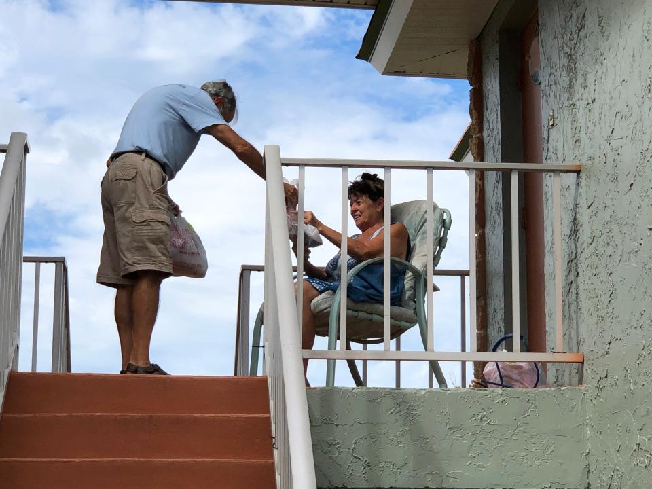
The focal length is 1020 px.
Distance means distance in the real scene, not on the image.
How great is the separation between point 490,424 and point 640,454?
611 mm

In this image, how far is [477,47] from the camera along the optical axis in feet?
22.0

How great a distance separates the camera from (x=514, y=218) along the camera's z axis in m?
4.21

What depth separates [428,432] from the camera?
4.02 metres

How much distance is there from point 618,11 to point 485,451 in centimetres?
180

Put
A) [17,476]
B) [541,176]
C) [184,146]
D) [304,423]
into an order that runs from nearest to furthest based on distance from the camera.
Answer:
[304,423] < [17,476] < [184,146] < [541,176]

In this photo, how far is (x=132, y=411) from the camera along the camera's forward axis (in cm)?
400

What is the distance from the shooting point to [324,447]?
13.1 feet

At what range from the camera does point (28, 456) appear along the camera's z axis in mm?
3768

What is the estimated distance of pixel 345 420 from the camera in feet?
13.2

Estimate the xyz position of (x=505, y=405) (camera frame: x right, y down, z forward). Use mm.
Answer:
(716, 640, 4051)

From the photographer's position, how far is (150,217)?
441 centimetres

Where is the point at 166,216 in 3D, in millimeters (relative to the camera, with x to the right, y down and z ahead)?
(-699, -121, 4461)

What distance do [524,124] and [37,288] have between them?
3.23 metres

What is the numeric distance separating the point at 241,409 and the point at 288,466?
962 mm

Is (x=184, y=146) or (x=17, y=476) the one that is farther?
(x=184, y=146)

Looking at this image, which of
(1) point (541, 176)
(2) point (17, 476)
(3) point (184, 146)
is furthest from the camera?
(1) point (541, 176)

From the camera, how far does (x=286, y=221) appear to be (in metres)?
3.61

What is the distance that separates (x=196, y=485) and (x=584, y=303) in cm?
172

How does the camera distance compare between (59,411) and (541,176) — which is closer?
(59,411)

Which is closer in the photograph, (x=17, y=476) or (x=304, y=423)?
(x=304, y=423)

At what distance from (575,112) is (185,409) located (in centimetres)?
206

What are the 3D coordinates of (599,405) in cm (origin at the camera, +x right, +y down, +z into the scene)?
(107, 63, 399)
